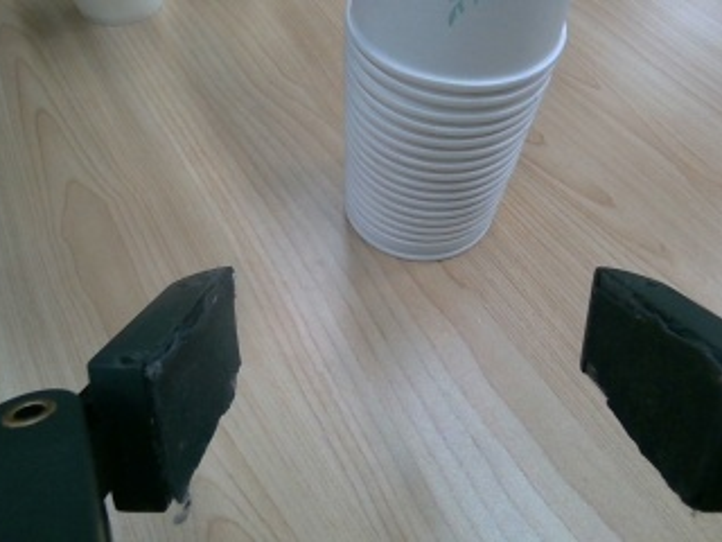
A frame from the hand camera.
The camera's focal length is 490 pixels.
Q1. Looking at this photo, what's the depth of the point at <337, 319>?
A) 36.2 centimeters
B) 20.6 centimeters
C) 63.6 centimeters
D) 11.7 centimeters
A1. B

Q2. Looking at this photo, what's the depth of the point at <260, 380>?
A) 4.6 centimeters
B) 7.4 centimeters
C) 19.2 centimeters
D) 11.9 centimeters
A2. C

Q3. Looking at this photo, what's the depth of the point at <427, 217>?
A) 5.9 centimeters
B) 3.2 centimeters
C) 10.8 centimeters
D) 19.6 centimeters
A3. D

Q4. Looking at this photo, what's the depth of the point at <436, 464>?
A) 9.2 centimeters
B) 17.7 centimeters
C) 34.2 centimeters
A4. B

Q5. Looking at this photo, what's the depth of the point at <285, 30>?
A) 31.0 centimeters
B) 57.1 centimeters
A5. A

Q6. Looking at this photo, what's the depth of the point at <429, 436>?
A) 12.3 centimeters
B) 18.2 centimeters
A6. B

